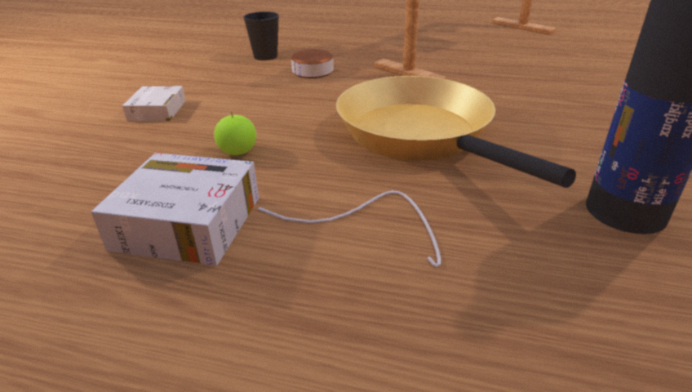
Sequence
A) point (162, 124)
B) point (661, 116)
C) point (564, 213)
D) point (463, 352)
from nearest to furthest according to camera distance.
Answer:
point (463, 352), point (661, 116), point (564, 213), point (162, 124)

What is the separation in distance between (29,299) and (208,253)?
17.4 cm

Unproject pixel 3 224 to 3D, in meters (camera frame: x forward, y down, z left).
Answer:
(0.568, 0.034, 0.407)

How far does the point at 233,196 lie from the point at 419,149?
26.5 centimetres

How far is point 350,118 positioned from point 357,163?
0.117 meters

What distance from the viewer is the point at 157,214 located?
488mm

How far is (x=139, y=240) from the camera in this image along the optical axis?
0.504 m

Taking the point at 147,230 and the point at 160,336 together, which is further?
the point at 147,230

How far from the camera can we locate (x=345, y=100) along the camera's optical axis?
76.7 centimetres

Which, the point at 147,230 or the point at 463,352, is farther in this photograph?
the point at 147,230

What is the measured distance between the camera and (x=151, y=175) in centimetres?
55.0

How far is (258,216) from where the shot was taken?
0.573 metres

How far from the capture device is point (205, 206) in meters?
0.498

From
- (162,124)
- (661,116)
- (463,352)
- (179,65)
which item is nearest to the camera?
(463,352)

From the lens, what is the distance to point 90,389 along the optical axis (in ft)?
1.258

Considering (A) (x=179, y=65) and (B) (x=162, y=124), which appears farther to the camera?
(A) (x=179, y=65)

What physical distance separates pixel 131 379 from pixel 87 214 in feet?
0.886

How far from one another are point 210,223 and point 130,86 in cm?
59.5

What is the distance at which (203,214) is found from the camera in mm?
486

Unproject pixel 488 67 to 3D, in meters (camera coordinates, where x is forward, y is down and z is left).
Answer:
(0.990, -0.266, -0.295)

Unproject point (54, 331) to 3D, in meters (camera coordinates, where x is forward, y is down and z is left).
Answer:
(0.434, 0.123, 0.265)

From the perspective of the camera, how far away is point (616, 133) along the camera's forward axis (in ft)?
1.667

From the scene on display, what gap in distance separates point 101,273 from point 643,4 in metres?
1.597
